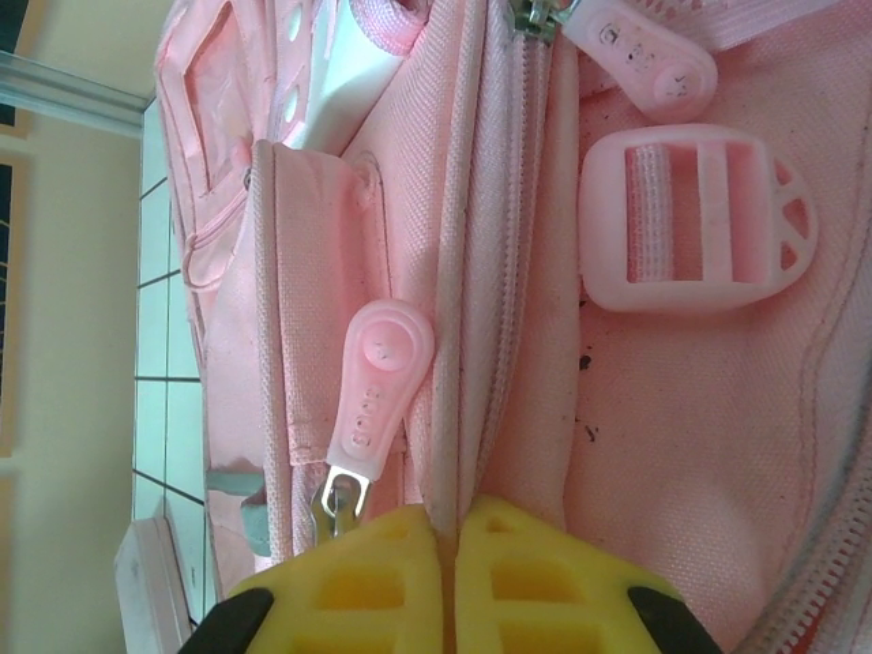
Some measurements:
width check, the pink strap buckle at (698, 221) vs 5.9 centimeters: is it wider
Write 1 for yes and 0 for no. 0
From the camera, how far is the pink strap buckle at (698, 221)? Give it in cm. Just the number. 9.3
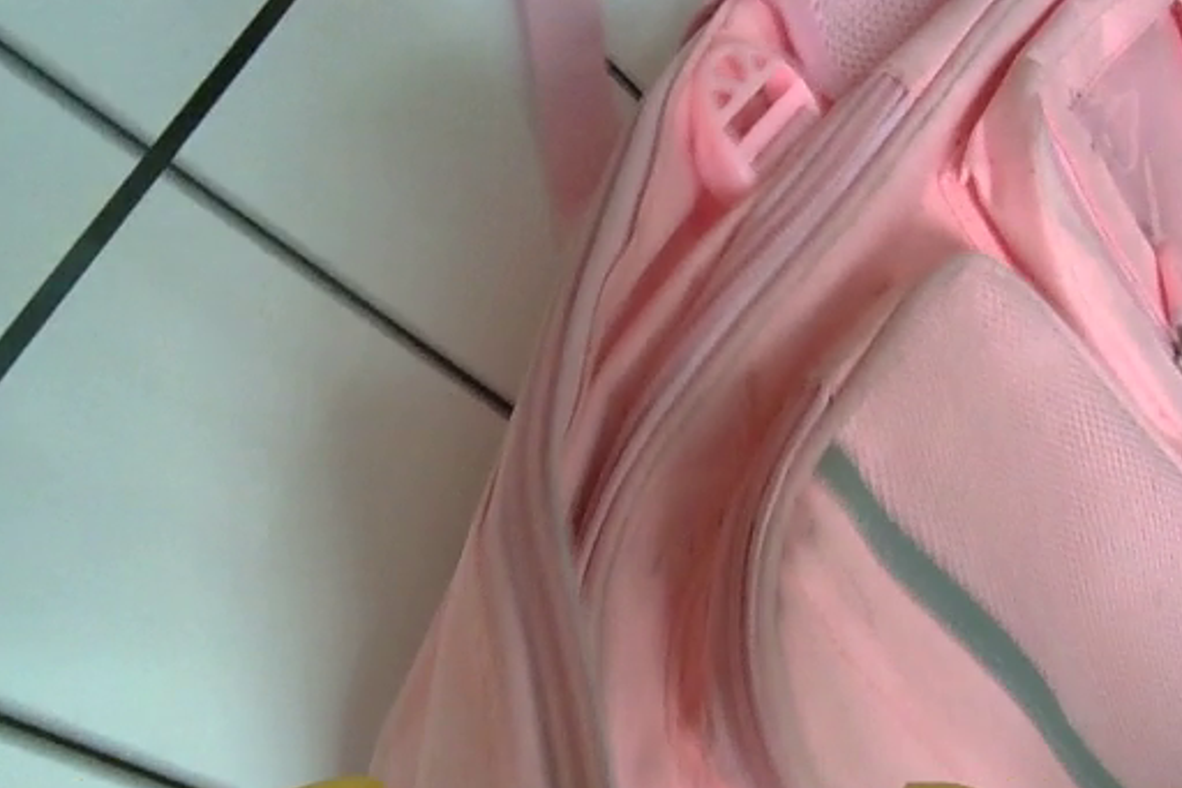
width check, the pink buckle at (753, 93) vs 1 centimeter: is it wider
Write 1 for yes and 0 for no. 1
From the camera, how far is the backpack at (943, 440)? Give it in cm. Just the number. 18.6
